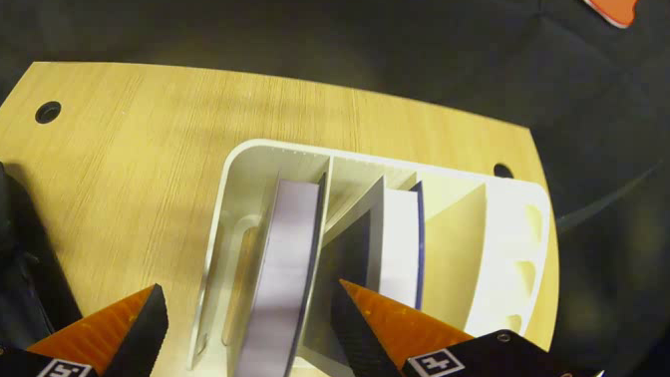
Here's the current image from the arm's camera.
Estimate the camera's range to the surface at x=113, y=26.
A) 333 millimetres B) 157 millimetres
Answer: A) 333 millimetres
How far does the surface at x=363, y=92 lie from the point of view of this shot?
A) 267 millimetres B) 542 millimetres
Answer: B) 542 millimetres
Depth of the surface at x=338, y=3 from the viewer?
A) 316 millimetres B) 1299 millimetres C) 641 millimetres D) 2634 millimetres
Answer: A) 316 millimetres
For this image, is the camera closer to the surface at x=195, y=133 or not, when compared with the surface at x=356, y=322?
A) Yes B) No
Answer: B) No
